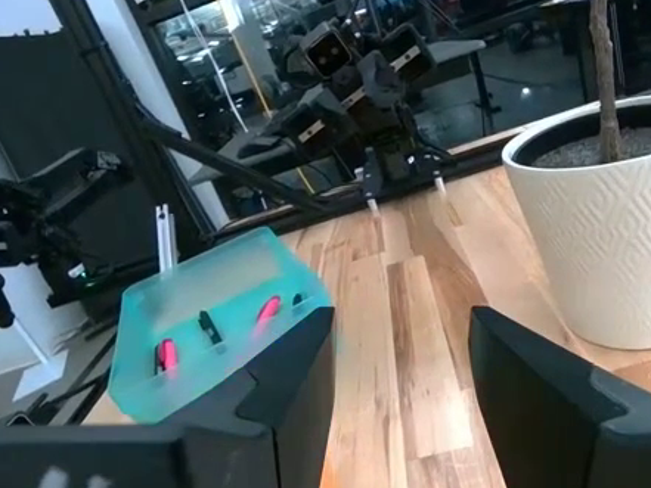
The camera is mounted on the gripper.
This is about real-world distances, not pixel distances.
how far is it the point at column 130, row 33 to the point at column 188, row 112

68.2 centimetres

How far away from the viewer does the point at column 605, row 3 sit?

25.3 centimetres

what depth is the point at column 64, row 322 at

334.0 centimetres

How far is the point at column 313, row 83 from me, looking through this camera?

57.6 centimetres

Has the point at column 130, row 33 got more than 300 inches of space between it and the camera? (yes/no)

No

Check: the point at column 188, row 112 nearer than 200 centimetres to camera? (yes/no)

No

